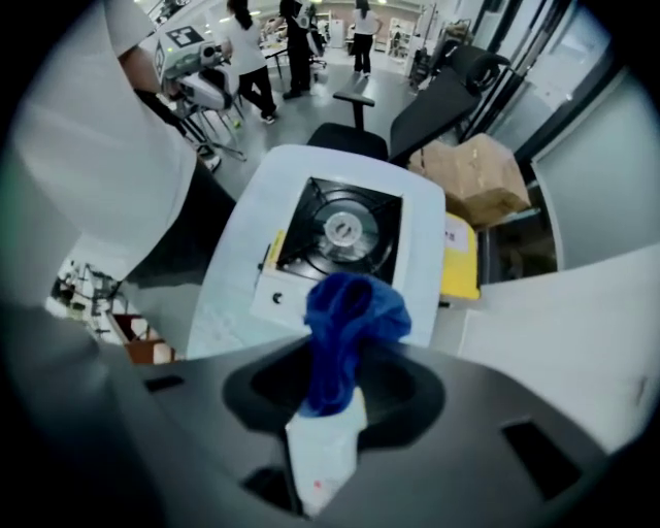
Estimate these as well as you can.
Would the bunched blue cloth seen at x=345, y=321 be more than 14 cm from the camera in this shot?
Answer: No
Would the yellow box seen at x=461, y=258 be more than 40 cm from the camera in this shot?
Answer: Yes
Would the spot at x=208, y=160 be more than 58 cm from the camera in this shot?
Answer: Yes
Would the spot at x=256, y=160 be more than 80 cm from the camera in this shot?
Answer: Yes
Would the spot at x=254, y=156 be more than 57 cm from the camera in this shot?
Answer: Yes
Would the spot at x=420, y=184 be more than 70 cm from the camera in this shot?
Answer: No
